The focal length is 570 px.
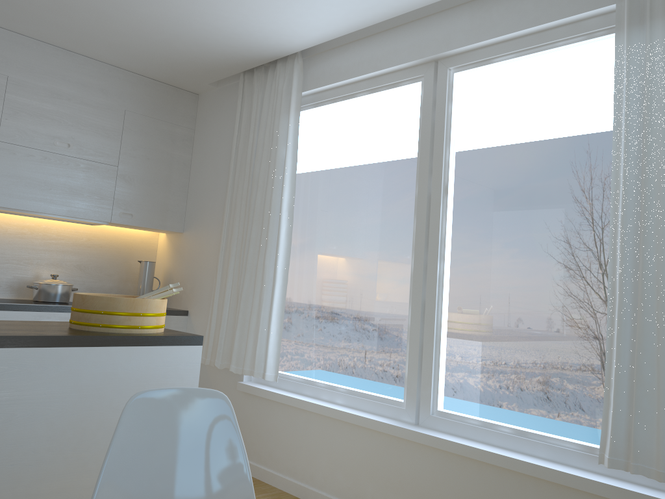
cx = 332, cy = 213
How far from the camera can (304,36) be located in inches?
138

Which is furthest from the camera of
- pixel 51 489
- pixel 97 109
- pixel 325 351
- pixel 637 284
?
pixel 97 109

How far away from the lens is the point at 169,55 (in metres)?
3.98

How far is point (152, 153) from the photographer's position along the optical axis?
4.44 metres

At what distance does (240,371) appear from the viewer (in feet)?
11.9

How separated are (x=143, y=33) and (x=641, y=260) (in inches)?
122

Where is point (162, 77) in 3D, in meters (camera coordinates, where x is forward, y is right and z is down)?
(4.42, -1.31, -1.04)

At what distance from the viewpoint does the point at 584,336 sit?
2.40 m

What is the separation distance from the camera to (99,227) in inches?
178

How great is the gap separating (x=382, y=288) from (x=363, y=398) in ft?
2.00

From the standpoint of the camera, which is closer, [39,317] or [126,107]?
[39,317]

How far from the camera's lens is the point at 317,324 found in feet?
11.5

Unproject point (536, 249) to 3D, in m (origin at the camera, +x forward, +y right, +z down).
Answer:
(2.61, 0.93, 0.16)

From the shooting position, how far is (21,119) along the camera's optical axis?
12.4 feet

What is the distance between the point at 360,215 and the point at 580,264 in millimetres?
1314

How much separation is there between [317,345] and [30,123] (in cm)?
240

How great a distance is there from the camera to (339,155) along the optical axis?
360 centimetres

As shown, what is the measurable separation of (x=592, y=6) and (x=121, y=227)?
357 centimetres

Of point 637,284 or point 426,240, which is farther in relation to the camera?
point 426,240

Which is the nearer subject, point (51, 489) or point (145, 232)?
point (51, 489)

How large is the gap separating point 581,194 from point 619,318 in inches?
23.2

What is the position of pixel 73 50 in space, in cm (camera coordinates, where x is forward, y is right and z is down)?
(401, -181, -114)

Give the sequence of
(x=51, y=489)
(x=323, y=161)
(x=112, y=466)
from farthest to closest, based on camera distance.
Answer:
(x=323, y=161), (x=51, y=489), (x=112, y=466)
